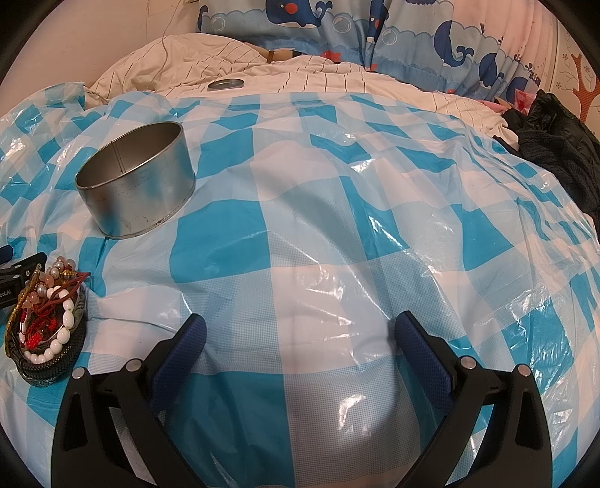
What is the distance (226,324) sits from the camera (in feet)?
0.337

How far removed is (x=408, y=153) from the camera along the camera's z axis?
216mm

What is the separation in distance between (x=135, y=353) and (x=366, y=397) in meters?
0.110

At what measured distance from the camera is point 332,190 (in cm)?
12.9

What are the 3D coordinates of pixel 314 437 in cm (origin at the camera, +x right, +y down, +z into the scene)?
(0.5, 7.7, 7.2)

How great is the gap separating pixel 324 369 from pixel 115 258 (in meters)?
0.147

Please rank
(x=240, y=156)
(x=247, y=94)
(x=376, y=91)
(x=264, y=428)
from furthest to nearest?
(x=376, y=91) → (x=247, y=94) → (x=240, y=156) → (x=264, y=428)

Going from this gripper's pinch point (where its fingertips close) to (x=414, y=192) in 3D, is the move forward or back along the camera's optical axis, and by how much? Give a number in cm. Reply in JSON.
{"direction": "forward", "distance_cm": 3.2}

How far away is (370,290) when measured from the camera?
0.115 metres

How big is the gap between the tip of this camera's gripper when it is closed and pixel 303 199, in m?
0.068

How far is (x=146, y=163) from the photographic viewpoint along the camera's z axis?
11.0 centimetres

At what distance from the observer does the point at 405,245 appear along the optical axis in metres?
0.126

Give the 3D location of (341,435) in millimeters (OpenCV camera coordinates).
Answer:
(17, 77, 73)

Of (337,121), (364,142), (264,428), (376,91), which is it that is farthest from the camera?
(376,91)

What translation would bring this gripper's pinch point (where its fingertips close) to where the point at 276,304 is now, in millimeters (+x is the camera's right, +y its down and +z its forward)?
(-13, -12, -22)

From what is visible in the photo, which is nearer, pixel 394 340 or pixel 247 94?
pixel 394 340

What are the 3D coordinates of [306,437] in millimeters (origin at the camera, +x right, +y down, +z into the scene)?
(2, 76, 72)

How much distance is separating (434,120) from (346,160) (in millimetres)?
283

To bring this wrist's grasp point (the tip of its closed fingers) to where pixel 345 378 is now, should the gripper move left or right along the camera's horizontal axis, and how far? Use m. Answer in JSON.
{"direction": "right", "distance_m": 0.018}

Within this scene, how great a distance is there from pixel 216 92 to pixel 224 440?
0.604 m

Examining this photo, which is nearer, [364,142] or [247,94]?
[364,142]

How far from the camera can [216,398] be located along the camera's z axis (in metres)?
0.082

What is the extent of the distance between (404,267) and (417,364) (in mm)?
55

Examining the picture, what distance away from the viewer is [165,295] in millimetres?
108

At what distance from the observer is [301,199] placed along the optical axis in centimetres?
13.4

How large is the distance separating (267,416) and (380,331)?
6.7 cm

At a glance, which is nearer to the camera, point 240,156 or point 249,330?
point 249,330
